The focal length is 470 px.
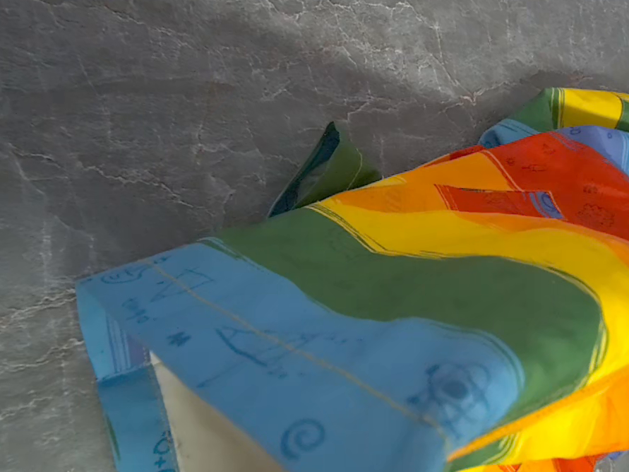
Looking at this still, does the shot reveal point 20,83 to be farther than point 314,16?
No

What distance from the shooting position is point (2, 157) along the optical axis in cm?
21.2

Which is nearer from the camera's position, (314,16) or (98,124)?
(98,124)

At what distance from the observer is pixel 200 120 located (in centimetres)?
24.6

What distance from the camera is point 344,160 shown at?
0.25 metres

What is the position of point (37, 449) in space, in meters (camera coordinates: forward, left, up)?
(0.208, 0.109, -0.080)

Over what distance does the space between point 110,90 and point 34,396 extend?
0.413 feet

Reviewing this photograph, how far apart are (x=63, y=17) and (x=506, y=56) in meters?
0.28

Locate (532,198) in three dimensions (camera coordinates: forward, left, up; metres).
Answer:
(0.248, -0.121, 0.019)

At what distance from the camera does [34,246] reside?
0.21 meters

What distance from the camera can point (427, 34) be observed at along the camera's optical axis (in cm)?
31.4

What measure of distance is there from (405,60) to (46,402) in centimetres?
25.6

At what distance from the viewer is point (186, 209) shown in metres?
0.24

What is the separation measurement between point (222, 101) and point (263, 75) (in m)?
0.03

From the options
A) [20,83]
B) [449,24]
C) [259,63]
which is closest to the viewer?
[20,83]

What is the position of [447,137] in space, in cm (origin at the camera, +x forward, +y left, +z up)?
(31.4, -9.2, 6.2)

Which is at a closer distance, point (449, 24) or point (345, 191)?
point (345, 191)

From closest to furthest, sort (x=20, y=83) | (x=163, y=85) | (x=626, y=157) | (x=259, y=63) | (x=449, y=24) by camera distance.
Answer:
1. (x=20, y=83)
2. (x=163, y=85)
3. (x=259, y=63)
4. (x=626, y=157)
5. (x=449, y=24)

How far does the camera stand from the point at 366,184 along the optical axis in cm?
26.6

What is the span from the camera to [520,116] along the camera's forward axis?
321 millimetres

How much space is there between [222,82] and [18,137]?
0.09 metres

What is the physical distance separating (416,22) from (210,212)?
0.18 meters

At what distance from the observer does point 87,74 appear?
227mm
